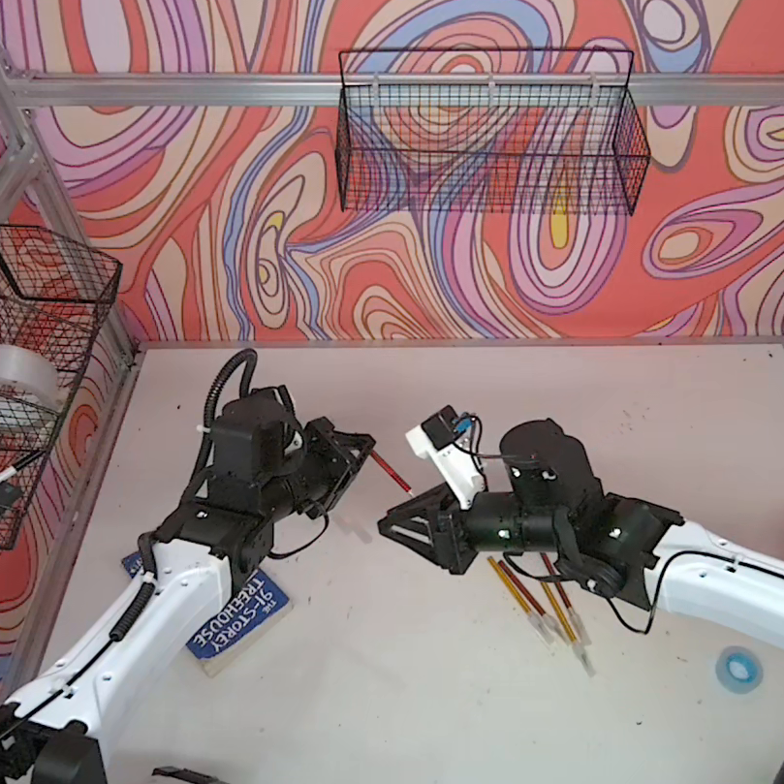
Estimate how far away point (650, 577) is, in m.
0.552
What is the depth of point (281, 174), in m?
1.032
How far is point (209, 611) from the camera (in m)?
0.567
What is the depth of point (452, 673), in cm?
87.6
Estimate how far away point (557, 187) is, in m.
1.049
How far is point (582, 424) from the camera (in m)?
1.122
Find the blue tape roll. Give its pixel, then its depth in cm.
(738, 669), 87.3 cm
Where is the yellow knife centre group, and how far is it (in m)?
(538, 624), 0.903 m
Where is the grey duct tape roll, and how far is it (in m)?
(10, 389), 0.741 m
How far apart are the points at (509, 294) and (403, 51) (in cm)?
42.6
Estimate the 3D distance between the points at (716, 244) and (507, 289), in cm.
33.8
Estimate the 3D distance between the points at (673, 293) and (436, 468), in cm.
71.2
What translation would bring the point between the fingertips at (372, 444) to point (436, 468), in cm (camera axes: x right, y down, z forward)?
7.4, 1.5, -16.0
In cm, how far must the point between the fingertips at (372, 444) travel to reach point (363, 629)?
25.6
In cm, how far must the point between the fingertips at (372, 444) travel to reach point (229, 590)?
27.9
